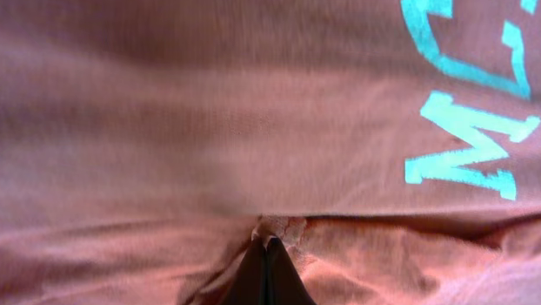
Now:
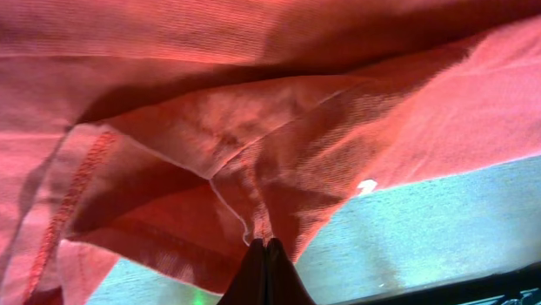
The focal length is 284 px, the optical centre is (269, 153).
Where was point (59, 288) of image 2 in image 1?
out of view
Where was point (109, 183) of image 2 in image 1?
out of view
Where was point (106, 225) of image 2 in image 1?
out of view
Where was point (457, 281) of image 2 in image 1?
out of view
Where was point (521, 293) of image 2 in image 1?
out of view
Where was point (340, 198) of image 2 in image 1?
out of view
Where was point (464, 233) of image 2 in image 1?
out of view
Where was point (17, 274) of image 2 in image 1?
out of view
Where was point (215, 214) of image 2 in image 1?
out of view
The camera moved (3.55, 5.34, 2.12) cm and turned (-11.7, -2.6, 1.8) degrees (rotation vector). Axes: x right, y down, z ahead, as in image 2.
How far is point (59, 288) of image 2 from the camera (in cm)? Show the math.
Same point in image 1: out of view, so can't triangulate
Depth by eye ≈ 14.5 cm
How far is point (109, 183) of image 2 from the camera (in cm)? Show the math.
Same point in image 1: out of view, so can't triangulate
Depth by eye ≈ 12.0 cm
